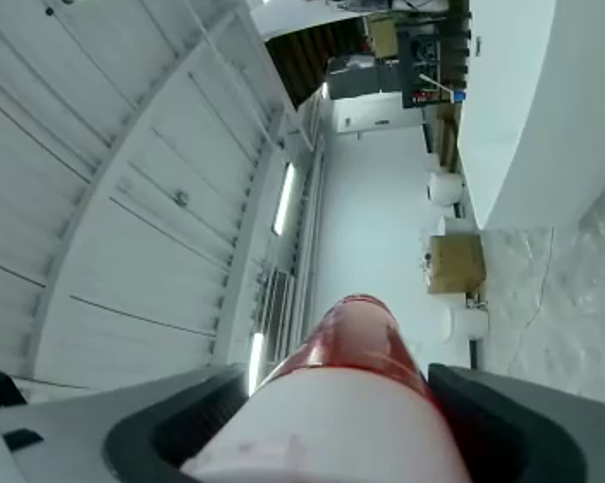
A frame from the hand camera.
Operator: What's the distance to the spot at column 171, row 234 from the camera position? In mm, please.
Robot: 2209mm
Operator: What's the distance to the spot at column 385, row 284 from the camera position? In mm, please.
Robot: 3781mm
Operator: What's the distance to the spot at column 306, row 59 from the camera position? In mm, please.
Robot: 4019mm
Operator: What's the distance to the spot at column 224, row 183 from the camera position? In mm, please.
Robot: 2914mm
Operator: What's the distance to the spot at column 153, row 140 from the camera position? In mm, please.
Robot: 2015mm
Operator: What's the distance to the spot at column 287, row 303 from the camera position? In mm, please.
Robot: 3634mm
